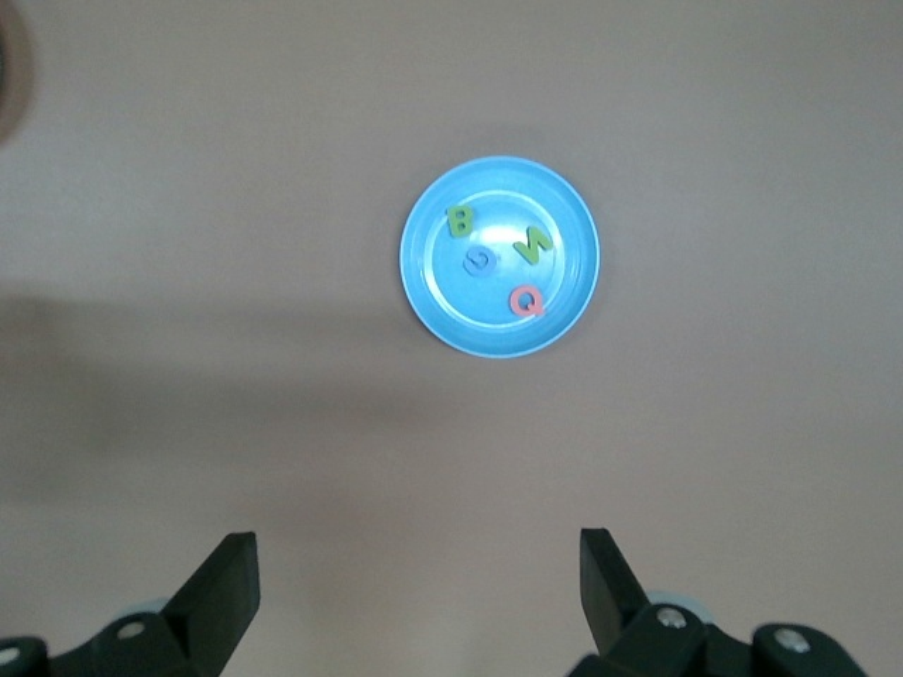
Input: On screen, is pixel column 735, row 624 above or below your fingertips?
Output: Pixel column 735, row 624 appears below the fingertips in the picture.
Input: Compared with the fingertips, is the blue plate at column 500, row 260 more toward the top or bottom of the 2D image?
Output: The blue plate at column 500, row 260 is nearer the top of the 2D image than the fingertips.
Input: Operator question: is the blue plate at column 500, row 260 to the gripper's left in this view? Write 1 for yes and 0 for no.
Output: 0
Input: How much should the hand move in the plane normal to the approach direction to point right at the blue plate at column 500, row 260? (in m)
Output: It's 0.061 m right and 0.095 m up.
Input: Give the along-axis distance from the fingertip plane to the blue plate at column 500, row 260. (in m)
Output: Around 0.407 m to go.
